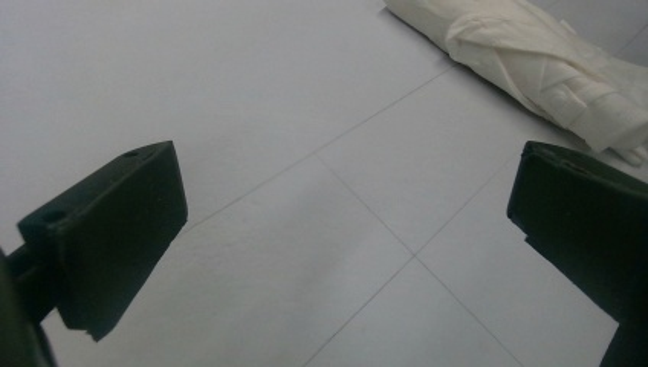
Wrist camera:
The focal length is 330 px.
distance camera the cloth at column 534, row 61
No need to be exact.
approx. 26 centimeters
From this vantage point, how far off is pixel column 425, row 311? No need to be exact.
approx. 18 centimeters
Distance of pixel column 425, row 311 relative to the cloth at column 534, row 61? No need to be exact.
approx. 21 centimeters
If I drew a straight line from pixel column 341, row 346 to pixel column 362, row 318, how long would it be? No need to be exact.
approx. 2 centimeters
